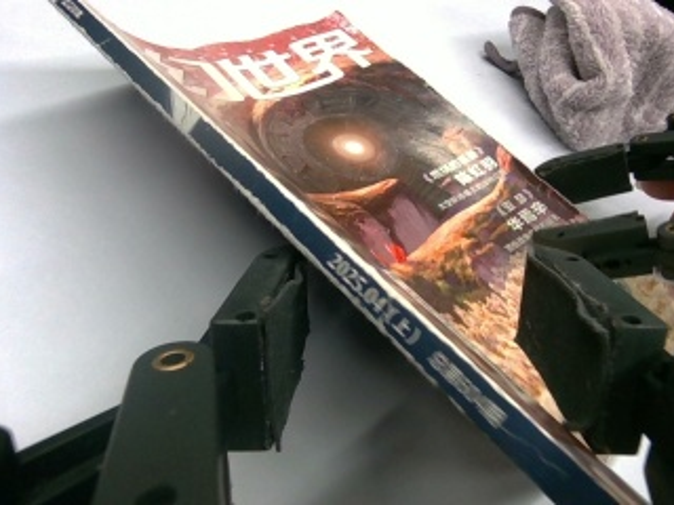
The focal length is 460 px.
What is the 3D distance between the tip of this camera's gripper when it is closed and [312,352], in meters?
0.054

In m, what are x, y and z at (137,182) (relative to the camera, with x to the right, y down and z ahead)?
(-0.079, -0.028, 0.189)

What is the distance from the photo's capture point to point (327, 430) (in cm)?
13.7

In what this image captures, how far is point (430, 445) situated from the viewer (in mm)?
138

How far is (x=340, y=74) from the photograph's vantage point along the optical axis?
0.658 feet

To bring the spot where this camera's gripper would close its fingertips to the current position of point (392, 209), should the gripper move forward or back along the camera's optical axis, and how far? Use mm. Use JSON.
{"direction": "forward", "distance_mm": 51}

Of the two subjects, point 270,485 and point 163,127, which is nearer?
point 270,485

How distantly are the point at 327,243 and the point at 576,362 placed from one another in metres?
0.050

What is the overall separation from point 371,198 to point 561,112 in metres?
0.166

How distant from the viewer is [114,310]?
152 mm

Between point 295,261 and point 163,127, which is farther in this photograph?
point 163,127

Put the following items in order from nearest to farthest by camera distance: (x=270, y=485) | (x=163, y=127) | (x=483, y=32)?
(x=270, y=485), (x=163, y=127), (x=483, y=32)

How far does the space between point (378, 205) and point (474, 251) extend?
3.8 centimetres

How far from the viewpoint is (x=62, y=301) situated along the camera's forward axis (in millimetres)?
151

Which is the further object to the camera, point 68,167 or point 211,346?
point 68,167

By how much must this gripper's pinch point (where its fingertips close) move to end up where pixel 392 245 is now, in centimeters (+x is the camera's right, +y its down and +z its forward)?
(0.1, -1.0, 4.0)

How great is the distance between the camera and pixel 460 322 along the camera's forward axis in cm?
15.3

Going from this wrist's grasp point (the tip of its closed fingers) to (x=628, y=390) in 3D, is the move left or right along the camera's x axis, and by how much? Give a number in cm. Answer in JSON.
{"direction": "right", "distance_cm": 2.6}

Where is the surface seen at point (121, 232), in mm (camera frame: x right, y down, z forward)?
(-78, -7, 172)

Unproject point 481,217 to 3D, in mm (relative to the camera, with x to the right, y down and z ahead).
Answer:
(55, -13, 170)

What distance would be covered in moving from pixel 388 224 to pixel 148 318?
85 millimetres

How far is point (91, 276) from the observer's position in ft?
0.519

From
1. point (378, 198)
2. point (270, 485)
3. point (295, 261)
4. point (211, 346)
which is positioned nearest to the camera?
point (211, 346)

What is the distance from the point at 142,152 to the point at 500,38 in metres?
0.296

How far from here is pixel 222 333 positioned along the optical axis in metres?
0.072

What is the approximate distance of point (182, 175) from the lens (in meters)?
0.196

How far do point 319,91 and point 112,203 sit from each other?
9.2 centimetres
